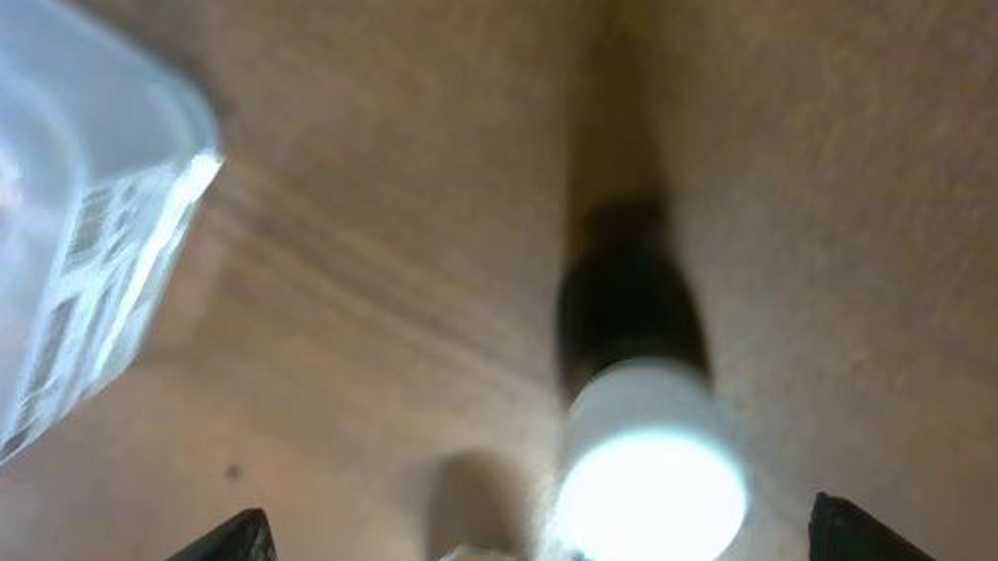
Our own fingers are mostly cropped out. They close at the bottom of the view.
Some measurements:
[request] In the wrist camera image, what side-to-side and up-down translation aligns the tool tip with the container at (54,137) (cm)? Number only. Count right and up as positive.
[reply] (-8.5, 5.2)
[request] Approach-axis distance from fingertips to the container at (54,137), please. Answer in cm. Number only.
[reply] 4.7
